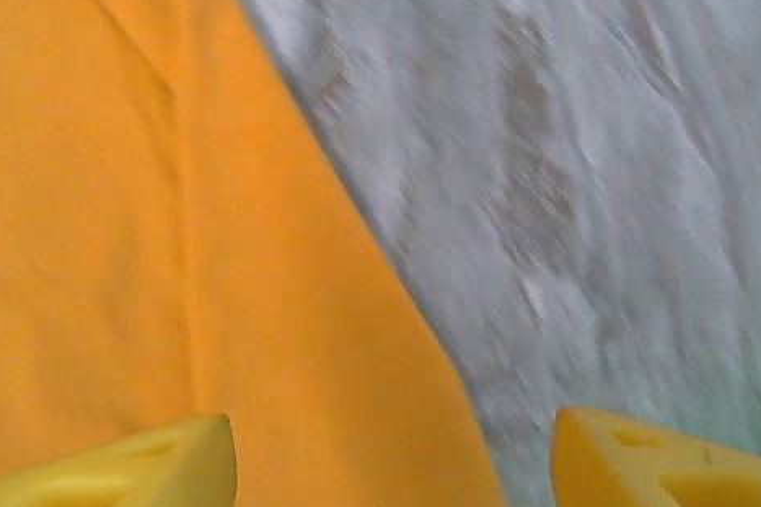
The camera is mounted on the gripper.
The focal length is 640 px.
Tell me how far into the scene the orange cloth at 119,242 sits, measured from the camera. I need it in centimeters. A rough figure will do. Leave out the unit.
20
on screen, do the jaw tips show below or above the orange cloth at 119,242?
below
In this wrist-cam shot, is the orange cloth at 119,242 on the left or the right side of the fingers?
left
